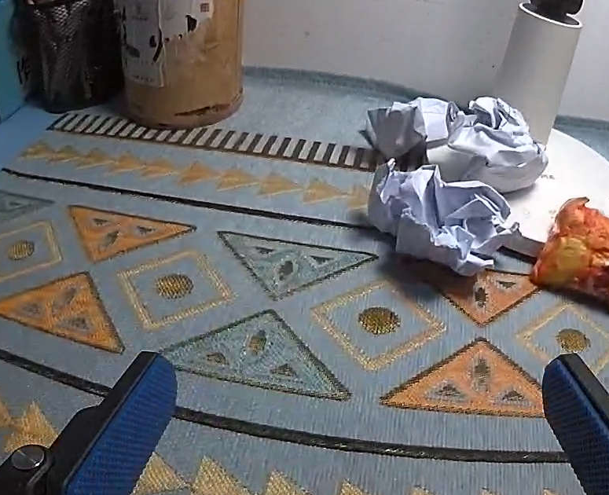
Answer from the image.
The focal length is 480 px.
Between point <287, 174> and point <443, 397>, the nearer to the camera turns out to be point <443, 397>.
Between point <595, 356> and point <390, 69>, the nearer to the camera turns out to be point <595, 356>.
Between point <422, 283> and point <570, 394>, the nearer to the camera turns out to be point <570, 394>.
Between point <575, 309> and point <390, 69>, the distance is 246 millimeters.
The depth of point <575, 309> is 229 millimeters.
